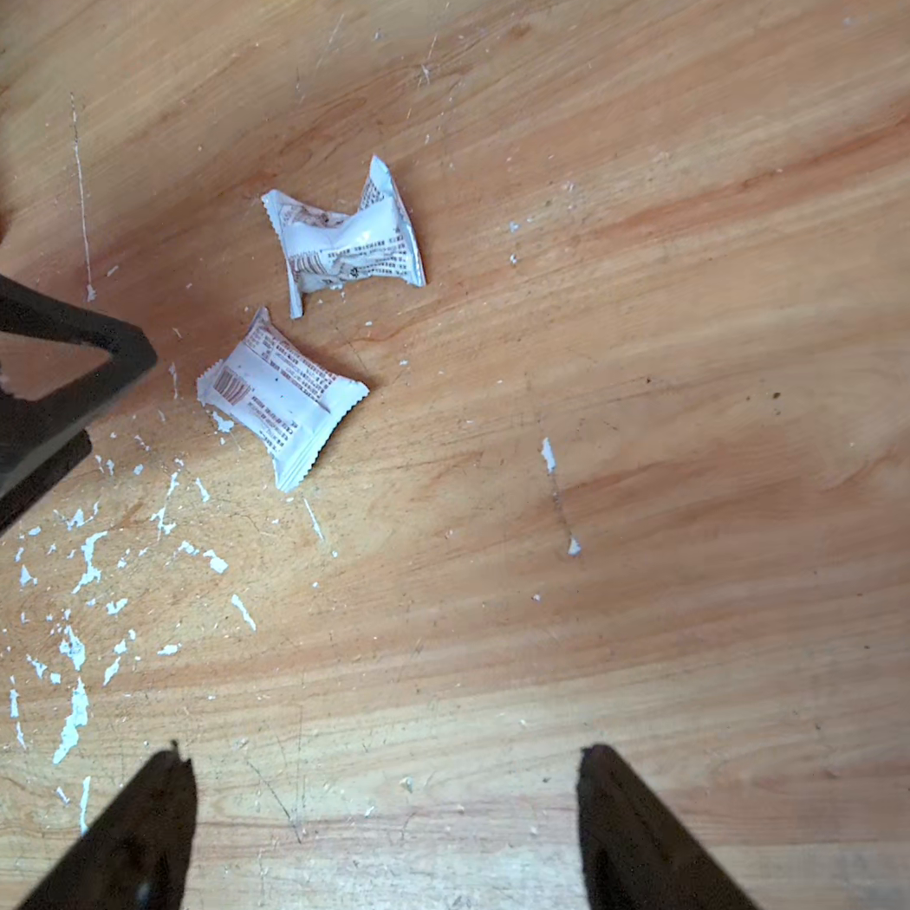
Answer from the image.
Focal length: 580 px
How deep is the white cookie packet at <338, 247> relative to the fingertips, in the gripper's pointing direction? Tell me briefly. Something like 19.7 cm.
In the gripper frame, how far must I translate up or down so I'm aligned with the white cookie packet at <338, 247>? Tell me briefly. Just 4.9 cm up.
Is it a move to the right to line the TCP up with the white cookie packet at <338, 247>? no
